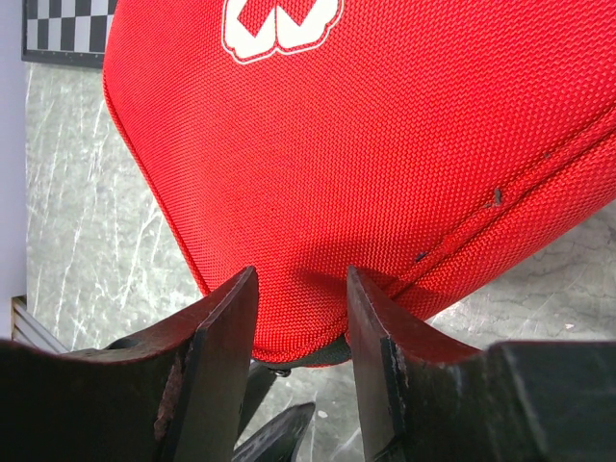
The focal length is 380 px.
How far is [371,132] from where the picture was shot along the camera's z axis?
12.5 centimetres

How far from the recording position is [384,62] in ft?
0.39

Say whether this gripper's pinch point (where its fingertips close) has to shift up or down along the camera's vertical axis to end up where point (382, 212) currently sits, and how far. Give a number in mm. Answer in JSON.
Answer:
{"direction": "up", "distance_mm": 24}

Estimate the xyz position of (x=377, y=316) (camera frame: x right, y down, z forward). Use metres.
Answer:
(0.015, 0.022, 0.094)

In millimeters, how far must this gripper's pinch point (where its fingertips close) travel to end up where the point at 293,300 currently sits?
14

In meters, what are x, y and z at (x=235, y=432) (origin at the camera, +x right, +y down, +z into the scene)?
(-0.024, 0.061, 0.112)

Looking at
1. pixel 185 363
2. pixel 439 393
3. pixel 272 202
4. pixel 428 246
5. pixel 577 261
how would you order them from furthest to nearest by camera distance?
1. pixel 577 261
2. pixel 272 202
3. pixel 428 246
4. pixel 185 363
5. pixel 439 393

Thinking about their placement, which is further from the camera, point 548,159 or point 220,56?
point 220,56

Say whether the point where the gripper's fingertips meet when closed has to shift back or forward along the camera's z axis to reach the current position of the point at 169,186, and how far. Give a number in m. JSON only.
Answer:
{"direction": "forward", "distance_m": 0.038}

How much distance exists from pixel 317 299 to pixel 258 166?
5.8 cm

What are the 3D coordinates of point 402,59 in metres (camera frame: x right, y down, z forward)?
(0.027, -0.053, 0.117)

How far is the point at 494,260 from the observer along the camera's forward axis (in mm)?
115

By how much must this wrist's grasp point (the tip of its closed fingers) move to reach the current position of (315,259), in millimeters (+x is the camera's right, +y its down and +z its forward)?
(5, -7, -3)

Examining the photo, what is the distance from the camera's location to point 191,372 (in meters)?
0.07

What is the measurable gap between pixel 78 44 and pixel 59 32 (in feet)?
0.17

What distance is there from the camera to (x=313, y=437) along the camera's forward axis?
10.93 inches

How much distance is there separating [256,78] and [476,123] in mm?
83

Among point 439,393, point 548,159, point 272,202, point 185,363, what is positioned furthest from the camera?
point 272,202

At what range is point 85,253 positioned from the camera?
477mm

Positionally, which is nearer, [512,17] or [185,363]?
[185,363]

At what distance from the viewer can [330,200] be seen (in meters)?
0.14

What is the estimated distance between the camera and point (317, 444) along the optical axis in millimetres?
276

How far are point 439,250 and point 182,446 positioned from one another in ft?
0.29

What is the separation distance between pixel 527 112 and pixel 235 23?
0.11 meters

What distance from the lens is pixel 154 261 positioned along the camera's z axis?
0.39 meters

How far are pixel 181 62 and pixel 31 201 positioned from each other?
0.56 meters

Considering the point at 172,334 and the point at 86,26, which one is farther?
the point at 86,26
